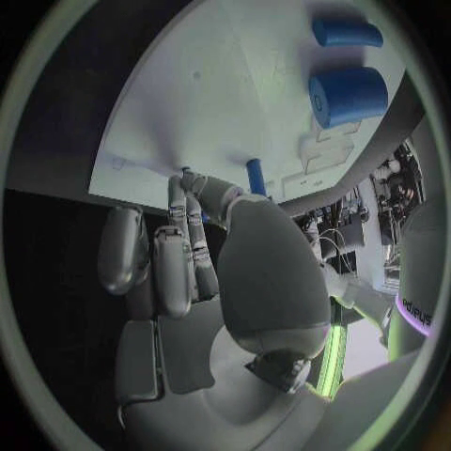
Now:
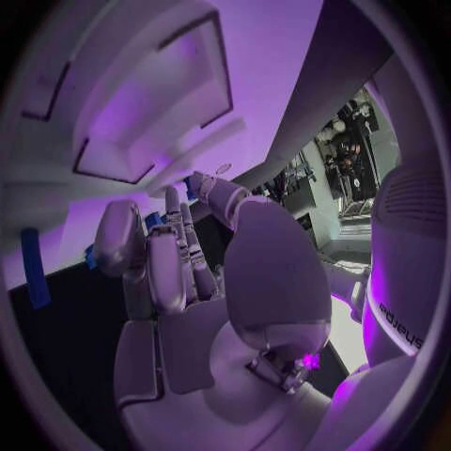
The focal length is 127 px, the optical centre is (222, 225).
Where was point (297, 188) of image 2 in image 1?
[349, 222]
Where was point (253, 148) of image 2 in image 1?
[333, 176]
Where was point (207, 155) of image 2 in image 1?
[317, 173]
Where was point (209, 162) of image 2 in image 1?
[315, 177]
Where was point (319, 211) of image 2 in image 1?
[366, 253]
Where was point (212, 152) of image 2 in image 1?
[320, 173]
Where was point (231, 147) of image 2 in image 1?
[327, 172]
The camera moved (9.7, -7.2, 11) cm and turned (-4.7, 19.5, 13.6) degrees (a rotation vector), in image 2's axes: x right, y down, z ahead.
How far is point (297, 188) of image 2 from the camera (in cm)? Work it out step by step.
In image 1: (349, 222)
Lens distortion: too large to triangulate
Estimated depth ≈ 144.5 cm
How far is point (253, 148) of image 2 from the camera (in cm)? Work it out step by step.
In image 1: (333, 176)
Lens distortion: too large to triangulate
Estimated depth ≈ 16.2 cm
